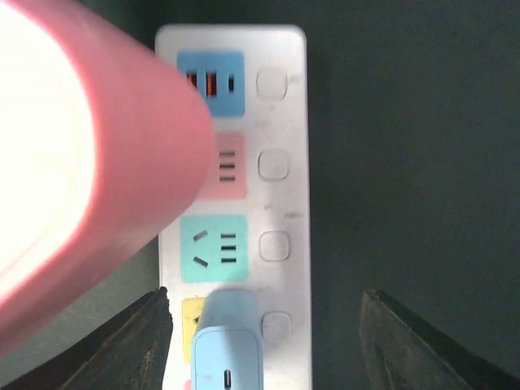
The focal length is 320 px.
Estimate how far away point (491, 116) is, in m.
0.196
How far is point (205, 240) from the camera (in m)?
0.159
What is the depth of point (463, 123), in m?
0.195
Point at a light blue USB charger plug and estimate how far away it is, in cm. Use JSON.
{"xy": [226, 344], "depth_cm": 11.8}
